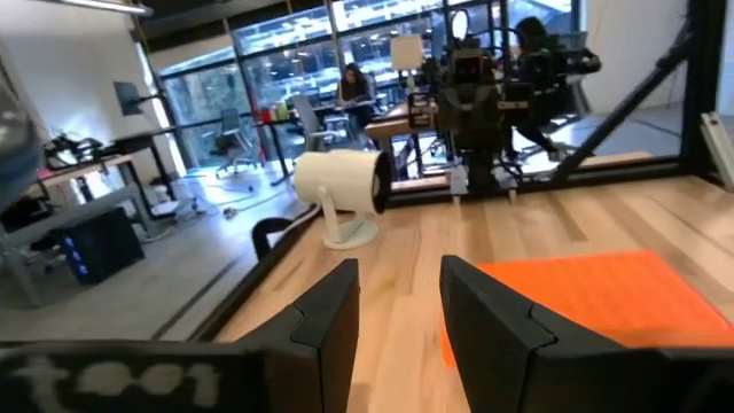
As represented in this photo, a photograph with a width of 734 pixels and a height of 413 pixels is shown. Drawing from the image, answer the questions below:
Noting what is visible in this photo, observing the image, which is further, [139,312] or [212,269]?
[212,269]

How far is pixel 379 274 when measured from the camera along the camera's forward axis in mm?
547

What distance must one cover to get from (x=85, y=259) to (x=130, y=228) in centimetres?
40.4

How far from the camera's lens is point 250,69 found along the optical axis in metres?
4.556

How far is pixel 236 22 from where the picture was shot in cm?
441.8

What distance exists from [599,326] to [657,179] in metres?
0.534

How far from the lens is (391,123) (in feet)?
6.278

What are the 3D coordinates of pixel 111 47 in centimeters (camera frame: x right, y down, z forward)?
(-281.4, -177.6, 400.3)

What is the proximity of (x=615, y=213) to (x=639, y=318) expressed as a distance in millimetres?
351

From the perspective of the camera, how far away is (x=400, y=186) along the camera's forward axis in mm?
853

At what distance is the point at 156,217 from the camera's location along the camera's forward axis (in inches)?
144.90

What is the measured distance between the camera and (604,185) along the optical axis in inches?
27.12

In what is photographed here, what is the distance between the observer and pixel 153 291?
97.77 inches

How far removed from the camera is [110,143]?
3.463 meters

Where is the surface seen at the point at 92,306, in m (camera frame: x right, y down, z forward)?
(-1.847, 0.642, 2.444)

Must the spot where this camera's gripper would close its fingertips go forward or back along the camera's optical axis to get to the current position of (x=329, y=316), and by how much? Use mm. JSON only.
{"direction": "back", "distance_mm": 40}

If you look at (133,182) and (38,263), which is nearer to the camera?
(38,263)

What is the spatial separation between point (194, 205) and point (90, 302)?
1493 millimetres

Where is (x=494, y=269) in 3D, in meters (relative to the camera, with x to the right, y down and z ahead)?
(0.131, 0.061, 0.388)

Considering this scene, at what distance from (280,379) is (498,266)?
382 mm

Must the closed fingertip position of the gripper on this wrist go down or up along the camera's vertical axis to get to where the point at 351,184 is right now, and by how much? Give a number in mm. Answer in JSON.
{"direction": "up", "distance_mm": 61}

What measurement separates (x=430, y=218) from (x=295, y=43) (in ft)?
14.089

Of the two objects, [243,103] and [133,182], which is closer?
[133,182]

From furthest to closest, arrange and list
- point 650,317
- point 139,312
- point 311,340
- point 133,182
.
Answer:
point 133,182 → point 139,312 → point 650,317 → point 311,340

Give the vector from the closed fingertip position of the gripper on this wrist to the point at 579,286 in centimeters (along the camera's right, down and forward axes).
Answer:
(17.9, 4.9, 22.3)

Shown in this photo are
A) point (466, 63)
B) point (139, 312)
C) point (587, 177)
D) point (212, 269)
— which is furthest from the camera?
point (212, 269)

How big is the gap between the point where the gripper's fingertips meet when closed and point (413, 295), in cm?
38.7
